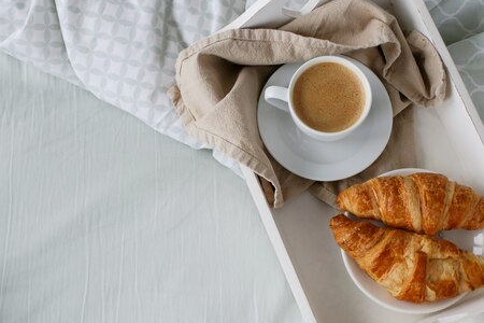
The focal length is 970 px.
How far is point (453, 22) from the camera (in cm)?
120.7
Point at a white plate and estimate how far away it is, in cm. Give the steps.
Pixel: (383, 293)
Edge pixels: (370, 298), (483, 229)
Apparent size = sqrt((483 - 370)^2 + (298 - 229)^2) = 132 px
Actual size: about 14.5 cm
Depth = focal length * actual size / apparent size = 970 * 14.5 / 132 = 106.6 cm
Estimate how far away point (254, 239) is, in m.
1.19
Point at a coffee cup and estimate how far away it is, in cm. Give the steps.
Pixel: (325, 98)
Edge pixels: (265, 99), (371, 96)
Apparent size = sqrt((371 - 265)^2 + (99 - 96)^2) = 106 px
Actual size: about 11.8 cm
Depth = focal length * actual size / apparent size = 970 * 11.8 / 106 = 108.0 cm
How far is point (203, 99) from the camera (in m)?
1.12
